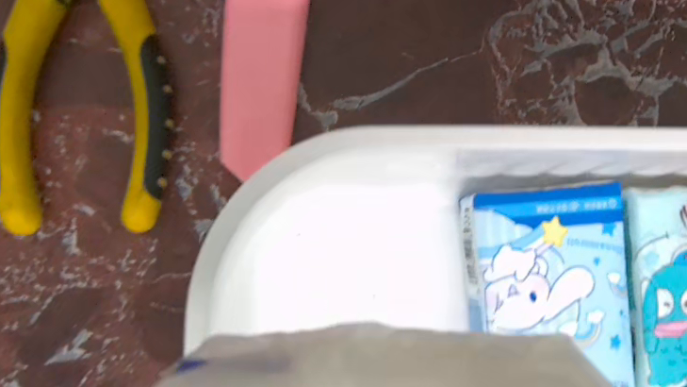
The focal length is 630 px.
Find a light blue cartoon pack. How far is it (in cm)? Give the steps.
Location: (541, 240)
Endpoints: (471, 303), (627, 291)
Span in the image = √((627 − 471)² + (303 − 291)²) = 156 px
Actual span ≈ 5.4 cm
Distance = focal length × actual span / span in the image = 630 × 5.4 / 156 = 21.8 cm
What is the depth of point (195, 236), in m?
0.23
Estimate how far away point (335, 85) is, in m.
0.23
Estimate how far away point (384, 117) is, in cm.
23.4
